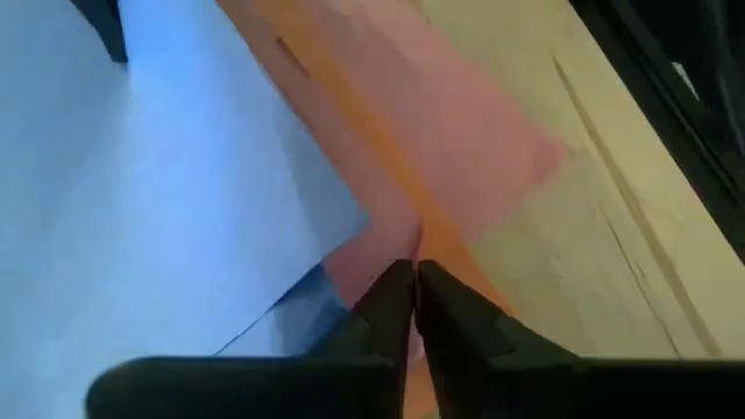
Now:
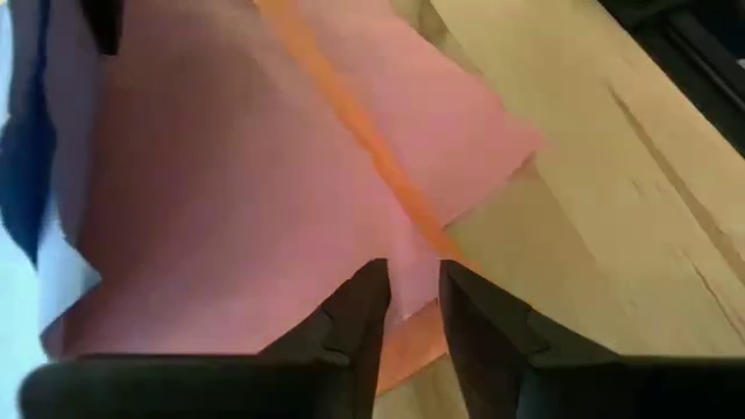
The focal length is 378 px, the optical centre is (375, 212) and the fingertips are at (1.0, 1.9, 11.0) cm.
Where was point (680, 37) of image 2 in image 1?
[618, 20]
